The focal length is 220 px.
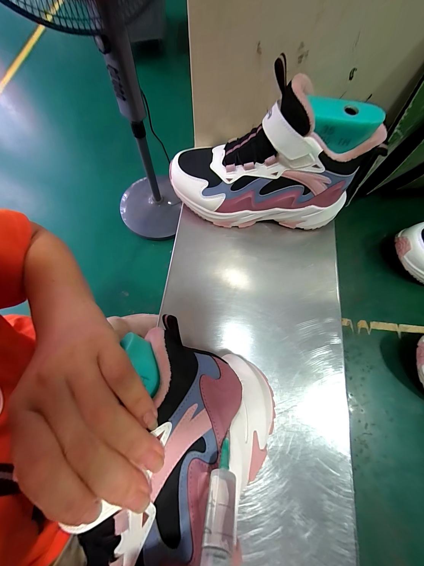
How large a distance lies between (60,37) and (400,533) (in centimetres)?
248.1

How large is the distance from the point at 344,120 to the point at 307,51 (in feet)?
0.24

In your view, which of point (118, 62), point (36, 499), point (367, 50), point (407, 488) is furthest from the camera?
point (118, 62)

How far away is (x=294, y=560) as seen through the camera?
0.673 ft

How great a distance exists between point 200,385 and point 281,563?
8.07 inches

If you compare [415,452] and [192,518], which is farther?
[415,452]

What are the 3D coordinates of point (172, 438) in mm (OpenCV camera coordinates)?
(-27, 105, 146)

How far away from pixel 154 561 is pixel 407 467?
0.992 feet

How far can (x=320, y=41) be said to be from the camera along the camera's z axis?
0.20 metres

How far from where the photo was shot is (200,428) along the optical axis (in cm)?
15.5

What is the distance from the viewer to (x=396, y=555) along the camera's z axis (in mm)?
233

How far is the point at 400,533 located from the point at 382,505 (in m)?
0.03

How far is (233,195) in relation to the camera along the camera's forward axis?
0.928 feet

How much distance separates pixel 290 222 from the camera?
1.029 ft

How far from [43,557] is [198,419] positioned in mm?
366

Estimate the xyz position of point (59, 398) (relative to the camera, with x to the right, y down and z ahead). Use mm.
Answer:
(-88, 67, 125)

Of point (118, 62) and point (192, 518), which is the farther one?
point (118, 62)

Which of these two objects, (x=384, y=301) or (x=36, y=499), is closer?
(x=36, y=499)

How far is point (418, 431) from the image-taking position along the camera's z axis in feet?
0.89

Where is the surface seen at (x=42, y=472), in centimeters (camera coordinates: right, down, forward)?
(-8.2, 9.1, 10.4)

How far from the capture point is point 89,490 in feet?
0.37

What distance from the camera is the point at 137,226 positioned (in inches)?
52.92

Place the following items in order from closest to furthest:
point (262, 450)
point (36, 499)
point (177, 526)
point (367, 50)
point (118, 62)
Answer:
point (36, 499) < point (177, 526) < point (262, 450) < point (367, 50) < point (118, 62)
